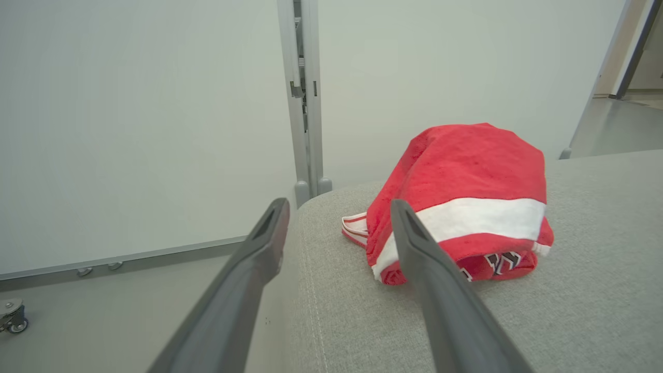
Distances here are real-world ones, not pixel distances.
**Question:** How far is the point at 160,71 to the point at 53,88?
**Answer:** 0.216 m

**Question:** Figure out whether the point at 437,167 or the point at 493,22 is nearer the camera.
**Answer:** The point at 437,167

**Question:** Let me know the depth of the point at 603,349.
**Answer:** 0.186 m

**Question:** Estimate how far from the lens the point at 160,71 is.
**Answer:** 0.522 m

